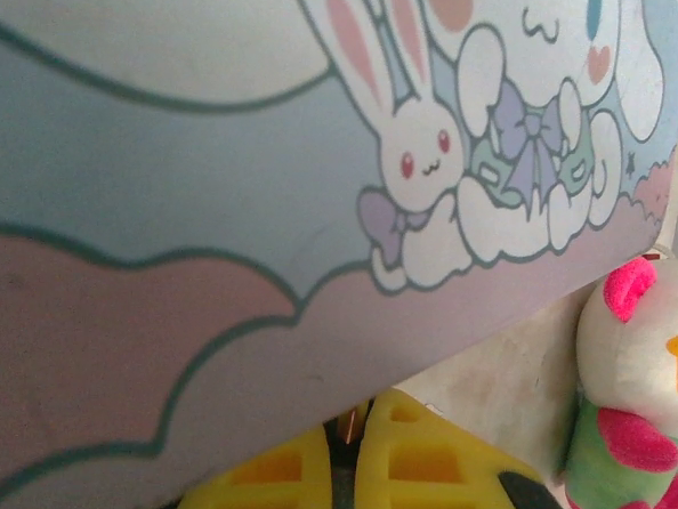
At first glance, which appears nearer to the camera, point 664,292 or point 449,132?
point 449,132

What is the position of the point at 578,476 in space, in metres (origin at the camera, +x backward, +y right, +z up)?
(-0.298, 0.161, -0.150)

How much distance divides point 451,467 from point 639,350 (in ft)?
0.792

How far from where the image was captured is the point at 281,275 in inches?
2.05

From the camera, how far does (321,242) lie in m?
0.054

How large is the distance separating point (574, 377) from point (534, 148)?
299mm

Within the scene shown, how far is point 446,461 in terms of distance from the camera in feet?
0.226

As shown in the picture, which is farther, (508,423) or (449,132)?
(508,423)

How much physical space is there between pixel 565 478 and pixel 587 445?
1.72 inches

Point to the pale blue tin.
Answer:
(176, 153)

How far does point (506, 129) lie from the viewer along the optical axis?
0.070m

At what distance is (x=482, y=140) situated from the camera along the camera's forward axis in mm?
67

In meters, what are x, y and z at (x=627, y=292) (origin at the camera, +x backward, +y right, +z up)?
(-0.254, 0.165, -0.022)

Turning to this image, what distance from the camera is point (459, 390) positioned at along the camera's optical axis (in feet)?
0.680

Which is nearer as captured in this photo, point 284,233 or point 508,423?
point 284,233

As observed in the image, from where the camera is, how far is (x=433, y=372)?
19.0cm

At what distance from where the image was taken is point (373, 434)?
0.241 ft

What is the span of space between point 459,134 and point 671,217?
530 millimetres
